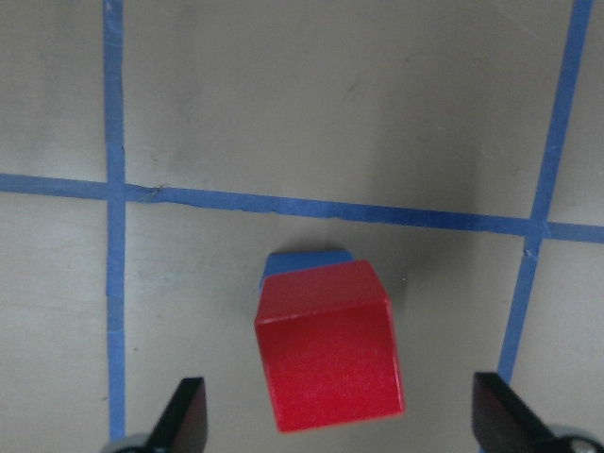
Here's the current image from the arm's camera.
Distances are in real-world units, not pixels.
1. Can you estimate how far the spot at (582, 57) is from the spot at (167, 343)?
about 27.9 centimeters
2. If I'm looking through this camera, how far away is the spot at (423, 360)?
about 26.7 centimeters
3. Could you work out the distance between the spot at (58, 70) and the spot at (186, 204)?
about 9.4 centimeters
4. Is the spot at (167, 343) farther from the camera than the spot at (58, 70), or is it the other way around?
the spot at (167, 343)
5. Tell me how far it is between the spot at (206, 276) and the spot at (180, 42).
about 12.6 centimeters
6. What's the depth to the spot at (582, 57)?
about 22.8 centimeters
